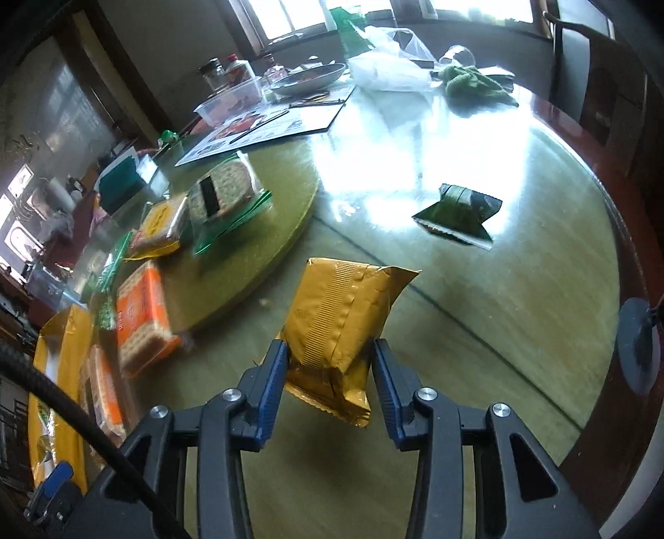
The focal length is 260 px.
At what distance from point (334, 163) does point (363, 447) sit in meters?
0.25

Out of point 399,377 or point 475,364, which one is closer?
point 399,377

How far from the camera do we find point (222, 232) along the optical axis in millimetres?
206

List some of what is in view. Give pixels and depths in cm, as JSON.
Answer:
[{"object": "golden snack packet", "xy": [336, 324], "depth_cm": 10.6}, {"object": "turntable", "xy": [266, 249], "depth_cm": 19.9}, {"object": "white plastic bag", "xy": [386, 71], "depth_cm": 25.5}, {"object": "dark green packet", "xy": [457, 216], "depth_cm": 12.1}]

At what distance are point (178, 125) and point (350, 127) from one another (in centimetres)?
174.7

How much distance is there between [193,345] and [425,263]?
0.643ft

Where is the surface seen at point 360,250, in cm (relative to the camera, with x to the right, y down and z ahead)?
(2.3, -2.3, 18.9)

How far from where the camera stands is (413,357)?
0.462 feet

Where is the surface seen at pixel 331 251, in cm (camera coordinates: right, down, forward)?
(0.2, -2.3, 19.7)

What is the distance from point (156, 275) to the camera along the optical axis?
0.20 metres

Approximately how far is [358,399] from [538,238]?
0.18 metres

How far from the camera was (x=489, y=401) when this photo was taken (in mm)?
112

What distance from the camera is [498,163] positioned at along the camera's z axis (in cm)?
19.1

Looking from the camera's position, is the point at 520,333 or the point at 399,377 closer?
the point at 399,377

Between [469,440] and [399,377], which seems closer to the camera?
[469,440]

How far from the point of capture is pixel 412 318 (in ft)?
0.50

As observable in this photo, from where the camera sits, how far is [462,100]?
0.856 ft

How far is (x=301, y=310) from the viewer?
115mm
